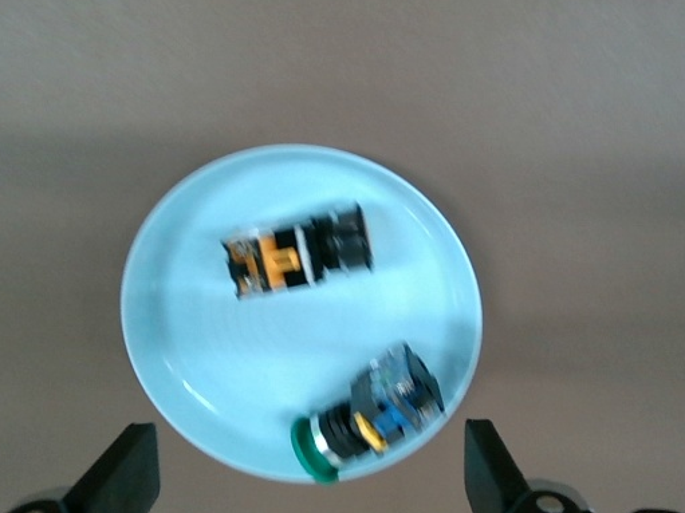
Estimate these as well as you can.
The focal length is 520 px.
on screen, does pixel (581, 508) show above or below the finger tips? below
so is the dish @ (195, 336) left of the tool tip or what yes
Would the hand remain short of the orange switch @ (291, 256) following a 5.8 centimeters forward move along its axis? yes
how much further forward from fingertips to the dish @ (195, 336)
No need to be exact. 13 centimeters
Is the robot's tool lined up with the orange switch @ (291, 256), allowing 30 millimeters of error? no
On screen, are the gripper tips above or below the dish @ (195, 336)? below
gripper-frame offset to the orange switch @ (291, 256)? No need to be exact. left 2 centimeters; up 5 centimeters; forward 8 centimeters
